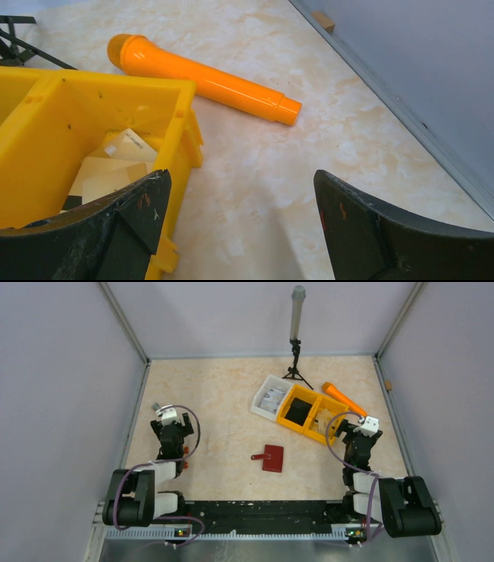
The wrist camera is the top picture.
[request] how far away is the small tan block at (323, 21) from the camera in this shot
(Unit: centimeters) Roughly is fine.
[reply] 40 cm.
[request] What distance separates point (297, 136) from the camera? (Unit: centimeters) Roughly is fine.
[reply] 26 cm.
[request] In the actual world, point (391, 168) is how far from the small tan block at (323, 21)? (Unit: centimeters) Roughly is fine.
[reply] 28 cm.
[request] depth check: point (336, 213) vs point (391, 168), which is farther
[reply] Point (391, 168).
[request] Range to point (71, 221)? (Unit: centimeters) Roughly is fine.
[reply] 7 cm.
